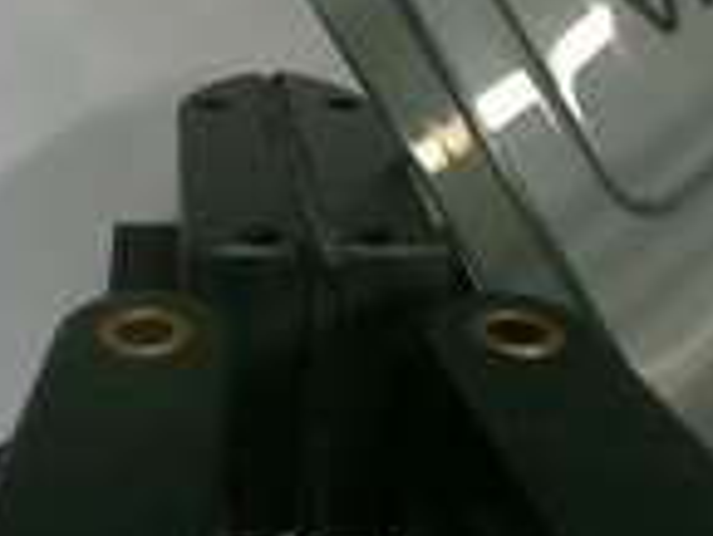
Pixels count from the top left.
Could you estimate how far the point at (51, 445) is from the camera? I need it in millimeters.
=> It's roughly 65mm from the lens.
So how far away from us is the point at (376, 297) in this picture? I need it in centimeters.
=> Looks like 8.4cm.
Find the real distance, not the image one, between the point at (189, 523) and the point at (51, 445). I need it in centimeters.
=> That's roughly 1.1cm.
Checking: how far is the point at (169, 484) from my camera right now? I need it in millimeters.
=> Maybe 63mm.
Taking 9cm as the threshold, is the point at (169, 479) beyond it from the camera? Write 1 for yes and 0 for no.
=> 0
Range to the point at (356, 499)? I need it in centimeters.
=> 8.8cm or so.
